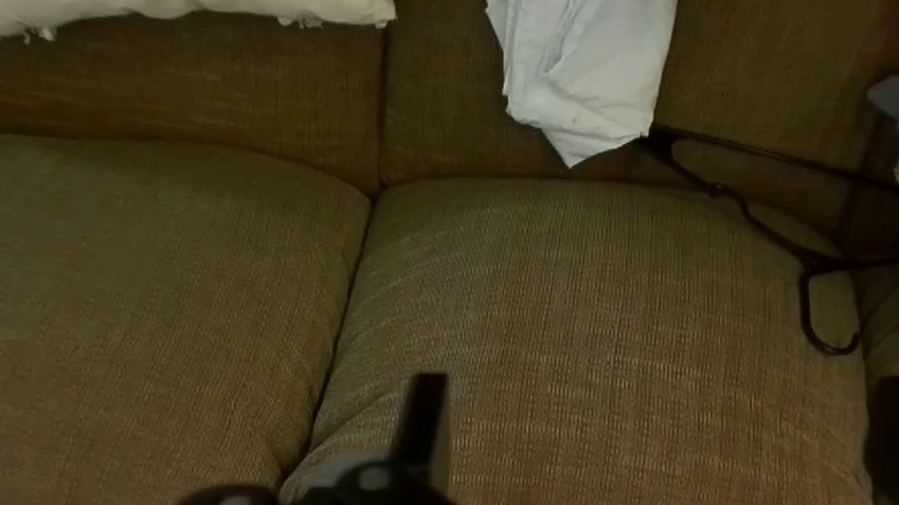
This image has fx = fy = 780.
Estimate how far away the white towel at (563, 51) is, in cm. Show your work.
Actual size: about 15.6 cm
Edge pixels: (503, 51), (667, 51)
Apparent size = 667 - 503 = 164 px
Depth = focal length * actual size / apparent size = 780 * 15.6 / 164 = 74.2 cm
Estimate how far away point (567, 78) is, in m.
0.741
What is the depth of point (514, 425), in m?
0.615
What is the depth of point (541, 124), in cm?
78.8
